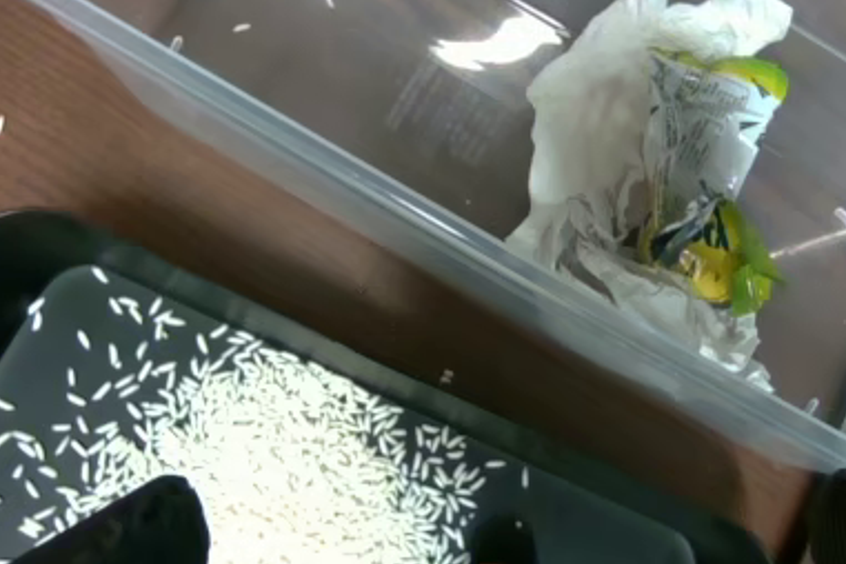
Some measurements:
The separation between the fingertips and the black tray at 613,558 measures 7.1 inches.
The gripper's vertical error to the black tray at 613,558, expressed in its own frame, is 5.3 inches down.
